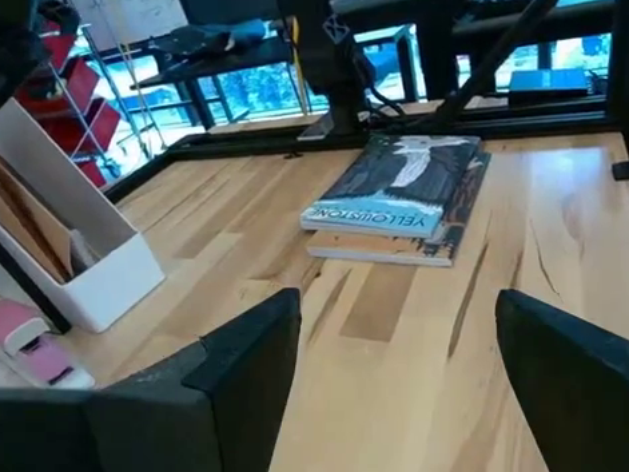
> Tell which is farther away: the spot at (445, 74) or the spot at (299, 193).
spot at (445, 74)
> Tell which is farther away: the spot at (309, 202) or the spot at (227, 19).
spot at (227, 19)
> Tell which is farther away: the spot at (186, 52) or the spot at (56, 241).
spot at (186, 52)
